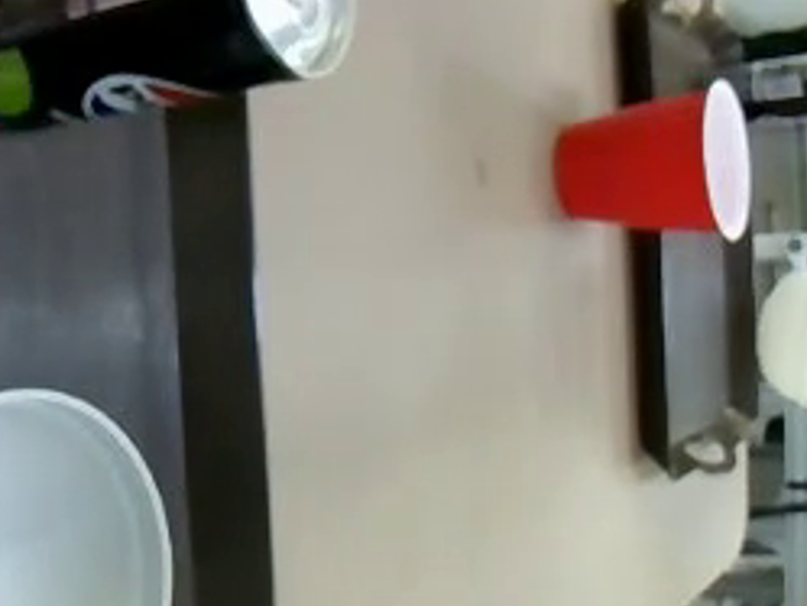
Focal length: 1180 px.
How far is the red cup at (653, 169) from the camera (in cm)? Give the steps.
True size ≈ 7.8 cm
Opposite edges: (653, 102), (653, 228)
Apparent size = 228 − 102 = 126 px
Distance = focal length × true size / apparent size = 1180 × 7.8 / 126 = 73.0 cm
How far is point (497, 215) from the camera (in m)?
0.670
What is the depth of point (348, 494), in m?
0.534
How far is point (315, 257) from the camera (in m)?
0.516
